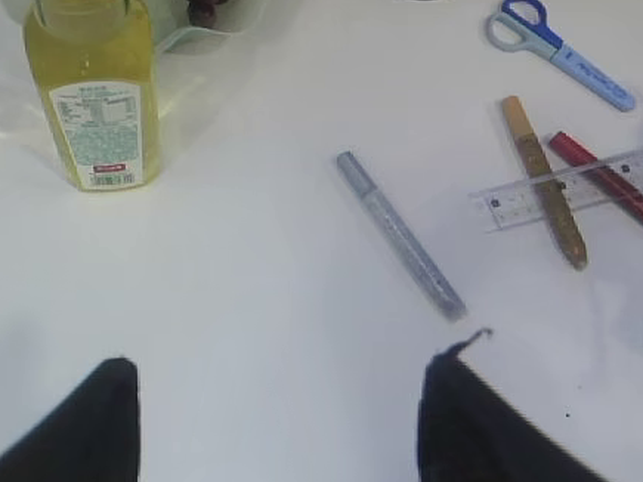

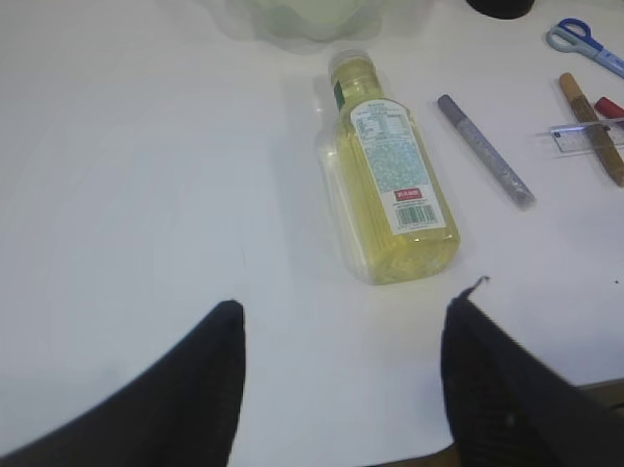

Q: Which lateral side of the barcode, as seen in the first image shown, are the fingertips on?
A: Right
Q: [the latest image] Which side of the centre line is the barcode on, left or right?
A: Right
